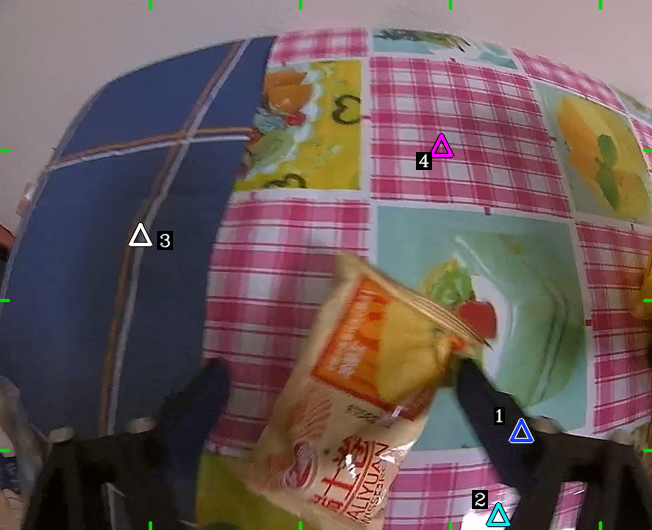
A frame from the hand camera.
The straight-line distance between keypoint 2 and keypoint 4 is twenty centimetres.
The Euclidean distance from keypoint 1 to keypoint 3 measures twenty centimetres.
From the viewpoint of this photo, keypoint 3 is sixteen centimetres away.
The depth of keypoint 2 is nine centimetres.
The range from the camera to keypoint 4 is sixteen centimetres.
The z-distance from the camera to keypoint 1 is six centimetres.
